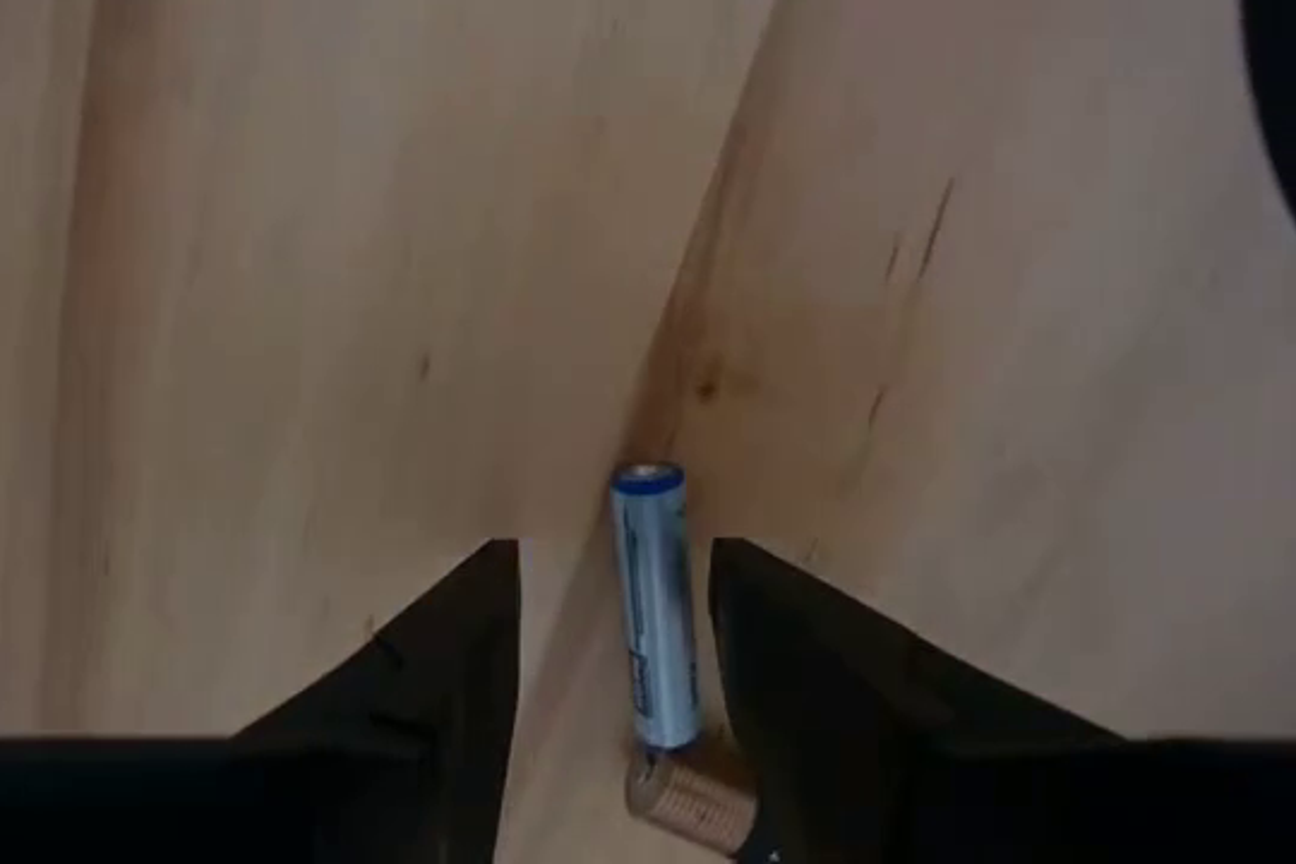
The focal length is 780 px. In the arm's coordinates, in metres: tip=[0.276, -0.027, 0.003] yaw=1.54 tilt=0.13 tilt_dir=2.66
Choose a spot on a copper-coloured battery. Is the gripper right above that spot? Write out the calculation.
Copper-coloured battery: pixel (702, 793)
Where the gripper would land: (610, 574)
Gap right in the image ≈ 0.014 m
Gap up in the image ≈ -0.035 m
Image right, in the arm's axes = (cos(yaw), sin(yaw)) = (cos(1.54), sin(1.54)) = (0.031, 1.000)
Image up, in the arm's axes = (-sin(yaw), cos(yaw)) = (-1.000, 0.031)
Move = gap right * image right + gap up * image up = 0.014 * (0.031, 1.000) + (-0.035) * (-1.000, 0.031) = (0.035, 0.013) m
Goal = tip + move = (0.276, -0.027) + (0.035, 0.013) = (0.311, -0.014) m
Length of the move = sqrt(0.035^2 + 0.013^2) = 0.037 m
Lined up (within 0.02 m)? 0.037 >= 0.02, so no
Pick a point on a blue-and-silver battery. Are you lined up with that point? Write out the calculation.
Blue-and-silver battery: pixel (654, 603)
Where the gripper would land: (610, 574)
Gap right in the image ≈ 0.005 m
Gap up in the image ≈ -0.003 m
Image right, in the arm's axes = (cos(yaw), sin(yaw)) = (cos(1.54), sin(1.54)) = (0.031, 1.000)
Image up, in the arm's axes = (-sin(yaw), cos(yaw)) = (-1.000, 0.031)
Move = gap right * image right + gap up * image up = 0.005 * (0.031, 1.000) + (-0.003) * (-1.000, 0.031) = (0.003, 0.005) m
Goal = tip + move = (0.276, -0.027) + (0.003, 0.005) = (0.279, -0.022) m
Length of the move = sqrt(0.003^2 + 0.005^2) = 0.006 m
Lined up (within 0.02 m)? 0.006 < 0.02, so yes
